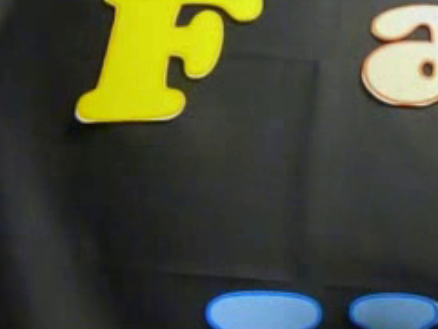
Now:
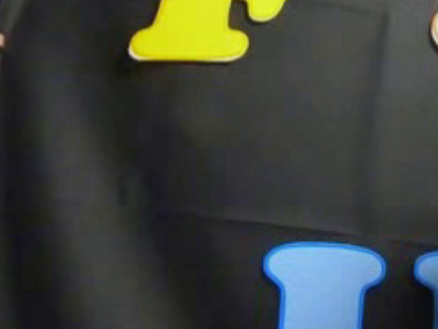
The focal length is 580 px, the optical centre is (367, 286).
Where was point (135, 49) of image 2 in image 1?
[81, 112]
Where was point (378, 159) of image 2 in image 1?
[310, 205]
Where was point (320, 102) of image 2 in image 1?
[253, 154]
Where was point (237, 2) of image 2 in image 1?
[174, 60]
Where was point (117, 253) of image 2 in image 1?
[73, 304]
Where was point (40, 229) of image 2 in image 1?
[4, 284]
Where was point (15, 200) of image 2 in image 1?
out of view
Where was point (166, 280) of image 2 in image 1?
out of view
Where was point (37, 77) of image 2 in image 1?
out of view
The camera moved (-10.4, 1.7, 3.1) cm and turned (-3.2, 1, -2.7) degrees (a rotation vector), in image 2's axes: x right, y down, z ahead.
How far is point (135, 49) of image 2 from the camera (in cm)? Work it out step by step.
Match in image 1: (81, 112)
Lens distortion: too large to triangulate
Depth ≈ 73.5 cm
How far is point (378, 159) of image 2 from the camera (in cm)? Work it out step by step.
Match in image 1: (310, 205)
Lens distortion: too large to triangulate
Depth ≈ 77.3 cm
